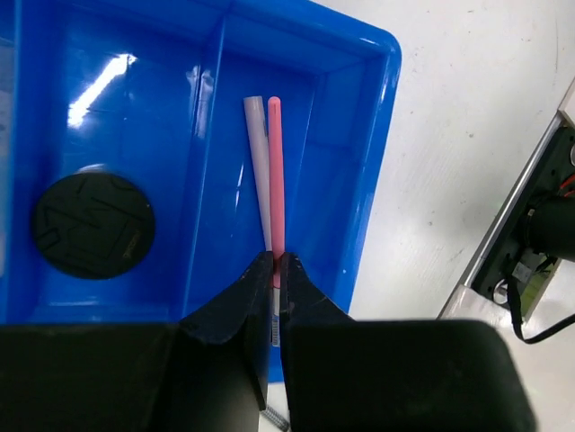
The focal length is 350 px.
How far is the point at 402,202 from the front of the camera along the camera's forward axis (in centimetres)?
31.0

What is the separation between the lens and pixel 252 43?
0.196 metres

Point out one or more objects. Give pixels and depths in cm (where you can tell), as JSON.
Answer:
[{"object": "thin pink pencil", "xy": [274, 171]}, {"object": "pale pencil", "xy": [255, 153], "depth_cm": 23.6}, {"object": "black round compact", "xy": [92, 225], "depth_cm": 19.2}, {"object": "blue tray", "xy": [377, 135], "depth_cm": 18.9}]

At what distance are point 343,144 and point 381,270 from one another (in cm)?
15.1

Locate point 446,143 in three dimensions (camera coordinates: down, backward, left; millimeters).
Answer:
(-69, -312, -139)

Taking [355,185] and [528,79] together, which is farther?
[528,79]

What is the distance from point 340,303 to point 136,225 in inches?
4.98

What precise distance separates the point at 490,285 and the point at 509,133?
0.156 metres

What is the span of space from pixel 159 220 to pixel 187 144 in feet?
0.172

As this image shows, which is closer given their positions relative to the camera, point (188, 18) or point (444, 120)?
point (188, 18)

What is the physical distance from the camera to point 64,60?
7.41 inches

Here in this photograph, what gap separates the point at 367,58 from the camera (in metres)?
0.190

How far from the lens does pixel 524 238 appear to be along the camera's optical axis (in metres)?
0.364

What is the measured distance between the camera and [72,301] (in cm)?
21.9

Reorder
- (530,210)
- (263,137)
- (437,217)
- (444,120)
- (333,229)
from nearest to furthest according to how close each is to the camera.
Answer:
(333,229) < (263,137) < (444,120) < (437,217) < (530,210)

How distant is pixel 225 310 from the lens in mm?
85

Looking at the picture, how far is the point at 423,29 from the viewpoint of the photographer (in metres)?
0.277

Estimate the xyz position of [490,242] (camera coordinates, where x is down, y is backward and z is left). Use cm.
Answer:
(2.2, -36.2, -20.9)
